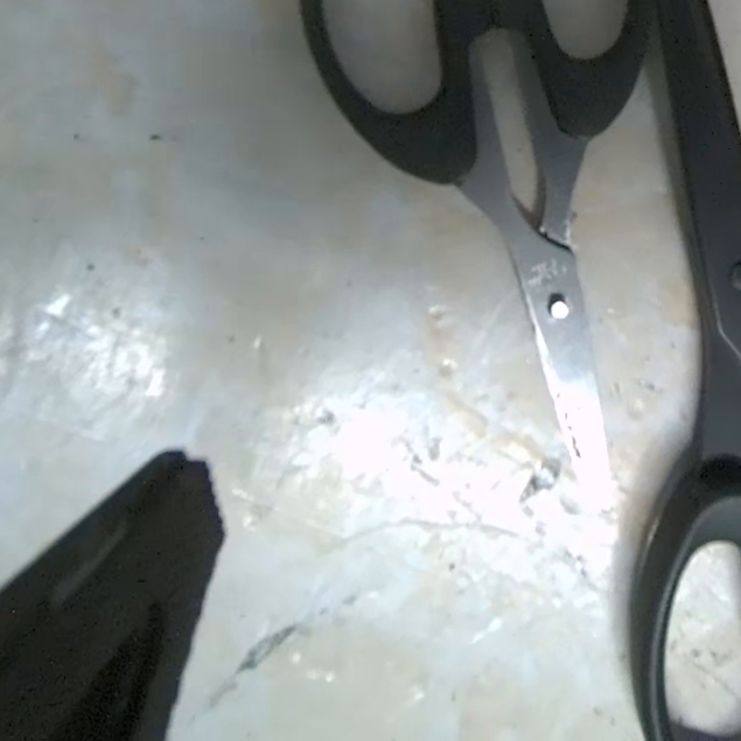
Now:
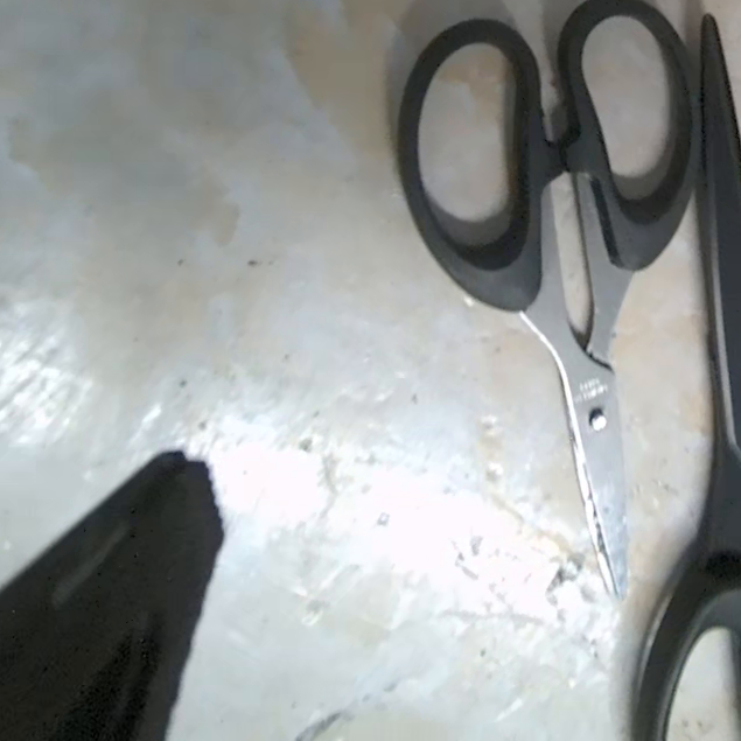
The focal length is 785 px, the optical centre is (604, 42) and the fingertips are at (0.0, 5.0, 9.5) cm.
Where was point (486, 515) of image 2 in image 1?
[442, 414]
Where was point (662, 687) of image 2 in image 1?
[656, 606]
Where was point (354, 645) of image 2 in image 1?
[304, 554]
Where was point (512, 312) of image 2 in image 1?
[450, 188]
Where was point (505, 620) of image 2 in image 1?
[474, 531]
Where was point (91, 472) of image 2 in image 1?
[0, 361]
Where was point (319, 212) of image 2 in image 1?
[223, 81]
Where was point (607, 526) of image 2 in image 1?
[582, 429]
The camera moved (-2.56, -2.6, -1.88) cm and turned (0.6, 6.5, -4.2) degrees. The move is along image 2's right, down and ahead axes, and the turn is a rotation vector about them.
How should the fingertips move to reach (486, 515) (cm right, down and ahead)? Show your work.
In image 1: (442, 414)
Lens distortion: small
Corrected for the turn = (442, 414) rotated by (-0.6, -6.5, 4.2) degrees = (317, 420)
Shift in x = 317 − 486 = -169 px
Pixels from centre = 317 − 604 = -287 px
Depth = (focal length × move right − pixels from centre × move ahead) ÷ shift = (785 × (-2.56) − (-287) × (-1.88)) ÷ (-169) = (-2009.6 − 539.56) ÷ (-169) = -2549.16 ÷ (-169) = 15.1 cm
Right of the camera ≈ -2.3 cm
Down from the camera ≈ 8.5 cm
From the fingertips = (right, down, depth) − fingertips = (-2.3, 8.5, 15.1) − (0.0, 5.0, 9.5) = (-2.3, 3.5, 5.6) cm
Between the fingers? no
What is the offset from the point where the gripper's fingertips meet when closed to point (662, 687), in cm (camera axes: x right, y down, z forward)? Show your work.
In image 1: (656, 606)
Lens distortion: small
Corrected for the turn = (656, 606) rotated by (-0.6, -6.5, 4.2) degrees = (525, 619)
Shift in x = 525 − 662 = -137 px
Pixels from centre = 525 − 604 = -79 px
Depth = (focal length × move right − pixels from centre × move ahead) ÷ shift = (785 × (-2.56) − (-79) × (-1.88)) ÷ (-137) = (-2009.6 − 148.52) ÷ (-137) = -2158.12 ÷ (-137) = 15.8 cm
Right of the camera ≈ 1.2 cm
Down from the camera ≈ 12.2 cm
From the fingertips = (right, down, depth) − fingertips = (1.2, 12.2, 15.8) − (0.0, 5.0, 9.5) = (1.2, 7.2, 6.3) cm
Between the fingers? no
